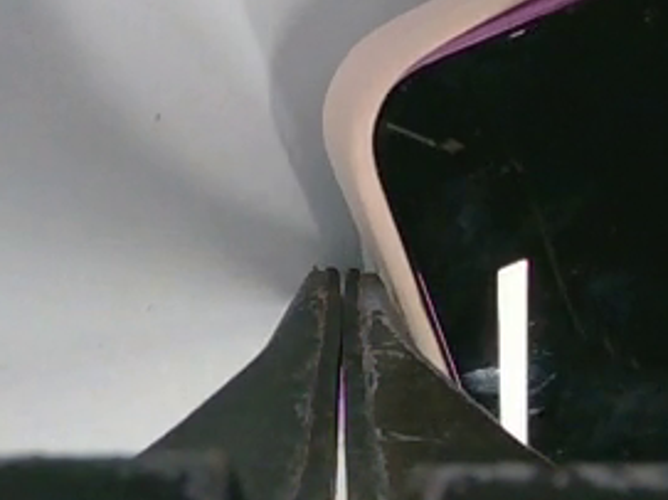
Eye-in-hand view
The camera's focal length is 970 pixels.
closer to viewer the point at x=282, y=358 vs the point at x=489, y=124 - The point at x=282, y=358.
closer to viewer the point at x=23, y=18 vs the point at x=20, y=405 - The point at x=23, y=18.
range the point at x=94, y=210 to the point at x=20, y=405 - 3 centimeters.
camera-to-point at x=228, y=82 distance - 13 centimeters.
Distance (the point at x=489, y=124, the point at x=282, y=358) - 5 centimeters.
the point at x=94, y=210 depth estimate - 14 centimeters.
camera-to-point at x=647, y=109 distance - 14 centimeters.
